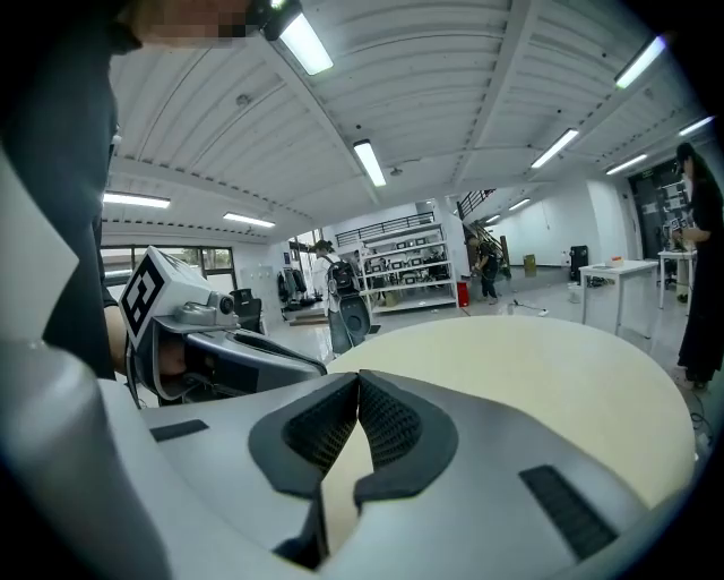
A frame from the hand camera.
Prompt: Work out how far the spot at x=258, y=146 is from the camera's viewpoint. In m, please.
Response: The estimated depth of the spot at x=258, y=146 from the camera is 1.614 m.

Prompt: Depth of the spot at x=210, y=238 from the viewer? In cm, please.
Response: The distance between the lens and the spot at x=210, y=238 is 338.2 cm.

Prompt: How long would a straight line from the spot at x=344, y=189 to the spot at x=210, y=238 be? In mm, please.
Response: The actual distance between the spot at x=344, y=189 and the spot at x=210, y=238 is close to 3452 mm.

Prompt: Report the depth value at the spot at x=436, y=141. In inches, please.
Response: From the lens, the spot at x=436, y=141 is about 80.1 in away.

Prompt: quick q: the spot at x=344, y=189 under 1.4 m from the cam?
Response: No

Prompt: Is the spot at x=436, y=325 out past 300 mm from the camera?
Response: Yes

